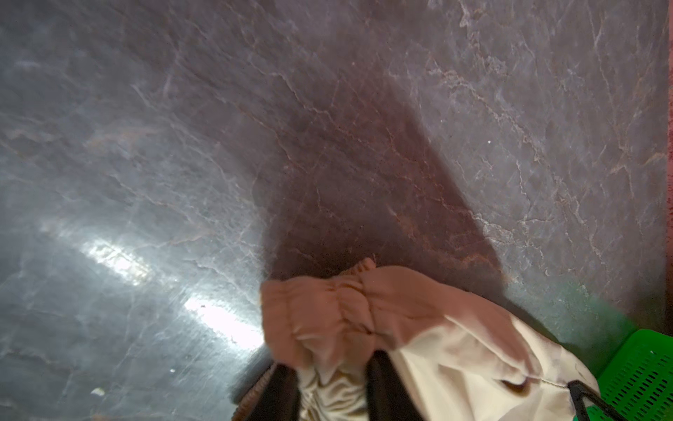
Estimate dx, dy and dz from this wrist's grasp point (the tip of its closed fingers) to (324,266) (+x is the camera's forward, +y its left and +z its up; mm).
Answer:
(60, 6, 16)

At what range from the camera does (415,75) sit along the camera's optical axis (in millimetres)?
141

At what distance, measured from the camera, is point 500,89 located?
6.56 inches

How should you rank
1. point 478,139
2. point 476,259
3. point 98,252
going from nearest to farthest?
point 98,252
point 478,139
point 476,259

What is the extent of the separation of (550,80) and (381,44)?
0.15 m

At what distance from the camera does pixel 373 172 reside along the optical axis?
0.488ft

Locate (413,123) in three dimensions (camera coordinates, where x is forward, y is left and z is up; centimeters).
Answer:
(14.9, -5.0, 5.0)

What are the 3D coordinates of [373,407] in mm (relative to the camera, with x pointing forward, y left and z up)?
(68, -11, -54)

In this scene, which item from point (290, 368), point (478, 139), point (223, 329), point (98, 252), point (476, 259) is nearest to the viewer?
point (290, 368)

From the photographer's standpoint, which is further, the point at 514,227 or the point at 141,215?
the point at 514,227

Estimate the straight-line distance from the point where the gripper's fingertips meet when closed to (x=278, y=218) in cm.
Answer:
6.9

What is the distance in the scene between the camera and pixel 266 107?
118mm

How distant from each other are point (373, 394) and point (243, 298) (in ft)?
0.31

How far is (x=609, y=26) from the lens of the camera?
7.40 inches

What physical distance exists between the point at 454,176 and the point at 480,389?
179 millimetres

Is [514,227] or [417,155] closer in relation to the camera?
[417,155]

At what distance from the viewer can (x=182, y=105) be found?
0.346 ft

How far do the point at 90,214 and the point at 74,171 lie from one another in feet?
0.06

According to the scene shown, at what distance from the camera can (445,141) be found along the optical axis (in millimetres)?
162

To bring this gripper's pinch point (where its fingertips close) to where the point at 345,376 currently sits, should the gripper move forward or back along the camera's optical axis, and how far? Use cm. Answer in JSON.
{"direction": "back", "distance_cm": 1.7}

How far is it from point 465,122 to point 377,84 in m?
0.07

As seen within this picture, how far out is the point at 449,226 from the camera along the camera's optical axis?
0.18m

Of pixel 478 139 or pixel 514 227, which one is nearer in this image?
pixel 478 139

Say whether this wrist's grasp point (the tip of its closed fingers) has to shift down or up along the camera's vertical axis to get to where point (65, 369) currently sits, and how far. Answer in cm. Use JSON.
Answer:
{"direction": "down", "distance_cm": 2.4}

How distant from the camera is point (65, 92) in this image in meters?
0.09

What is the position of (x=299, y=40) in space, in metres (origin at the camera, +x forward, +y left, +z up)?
(0.115, 0.017, 0.077)

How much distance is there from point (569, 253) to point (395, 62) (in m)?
0.29
